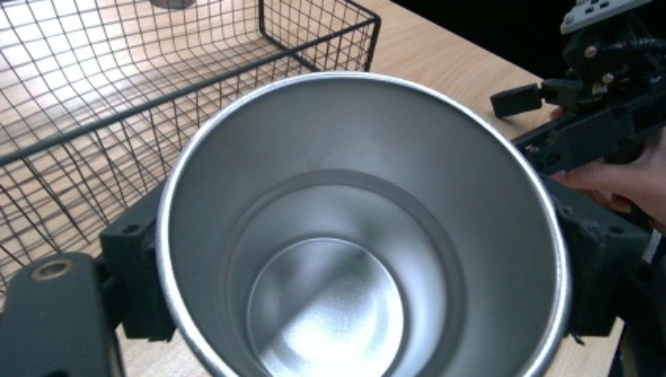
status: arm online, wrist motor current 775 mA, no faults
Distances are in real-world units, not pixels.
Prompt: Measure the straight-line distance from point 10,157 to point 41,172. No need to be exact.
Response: 12 cm

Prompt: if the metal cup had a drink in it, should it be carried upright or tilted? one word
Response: upright

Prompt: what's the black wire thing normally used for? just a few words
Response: storing and carrying small items

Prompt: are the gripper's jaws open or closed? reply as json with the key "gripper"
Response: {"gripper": "open"}

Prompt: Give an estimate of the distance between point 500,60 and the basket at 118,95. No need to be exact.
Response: 41 cm

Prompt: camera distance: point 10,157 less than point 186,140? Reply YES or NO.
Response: YES

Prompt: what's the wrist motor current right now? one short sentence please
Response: the wrist motor current is 775 mA.

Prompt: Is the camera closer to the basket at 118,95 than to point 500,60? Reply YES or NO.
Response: YES

